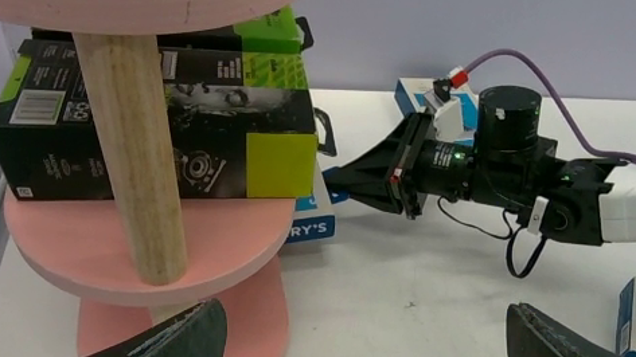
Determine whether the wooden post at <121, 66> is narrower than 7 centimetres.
yes

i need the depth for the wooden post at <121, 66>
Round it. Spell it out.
twenty centimetres

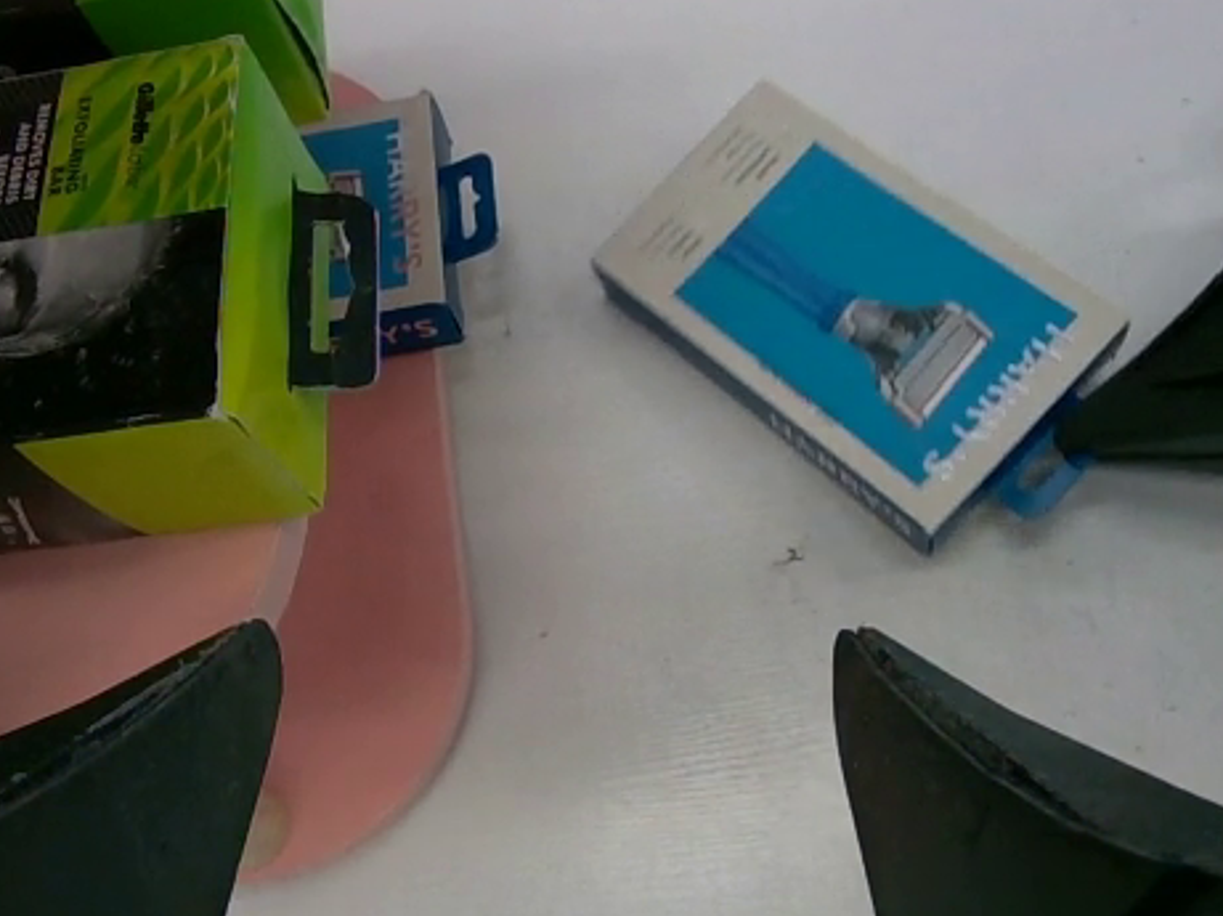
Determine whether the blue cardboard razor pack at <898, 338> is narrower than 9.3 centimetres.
no

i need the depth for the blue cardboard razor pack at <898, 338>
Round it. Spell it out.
forty-two centimetres

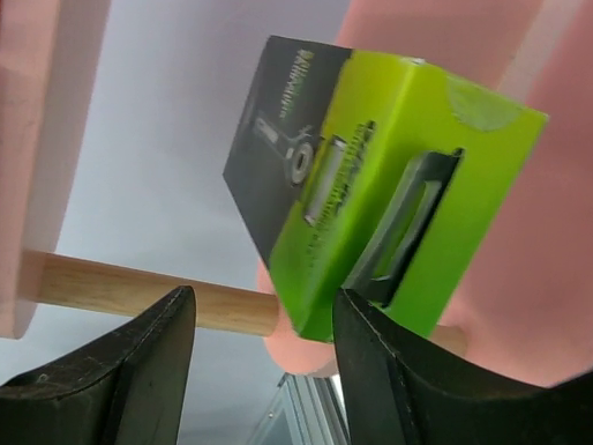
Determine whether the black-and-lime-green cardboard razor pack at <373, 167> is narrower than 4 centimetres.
no

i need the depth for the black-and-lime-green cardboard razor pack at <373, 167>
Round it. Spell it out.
fourteen centimetres

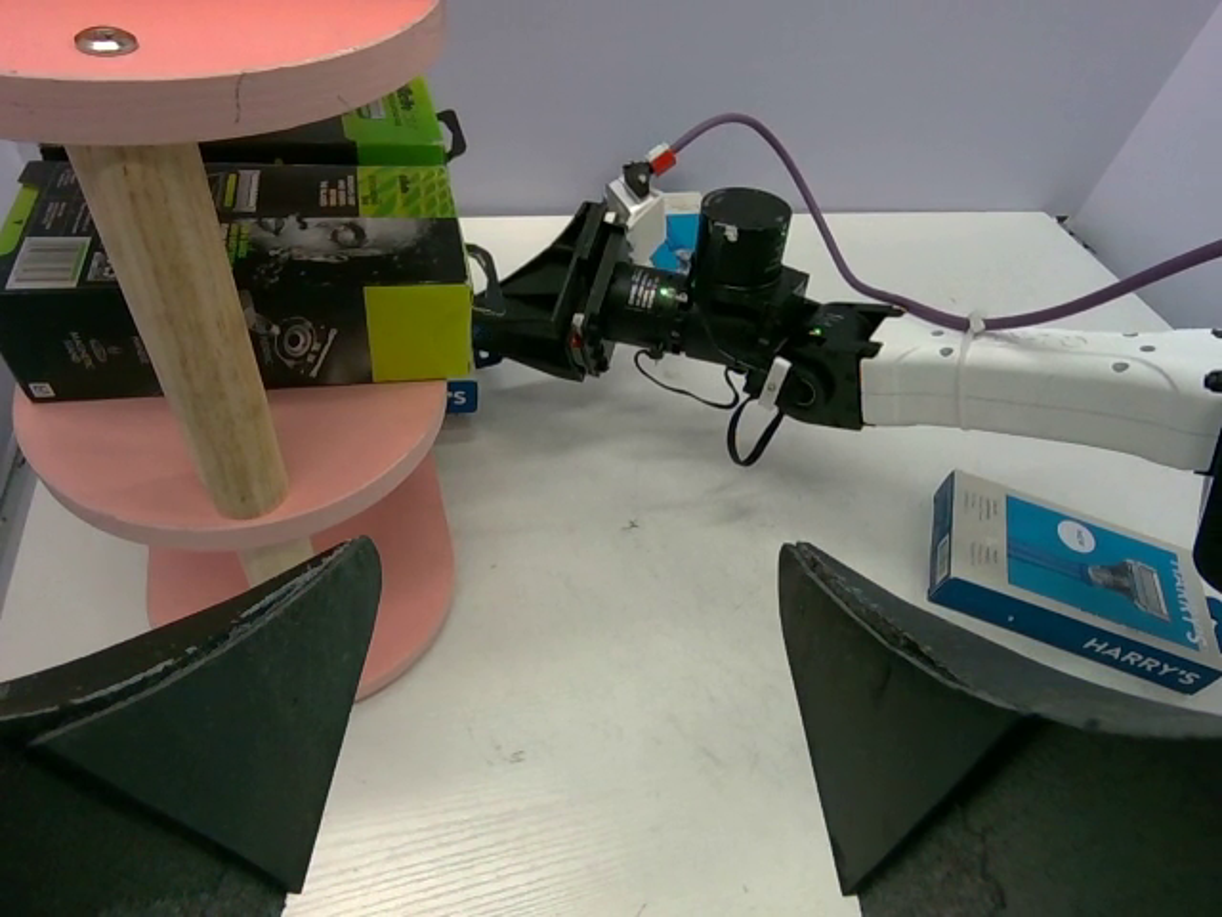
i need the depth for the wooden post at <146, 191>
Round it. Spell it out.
eighteen centimetres

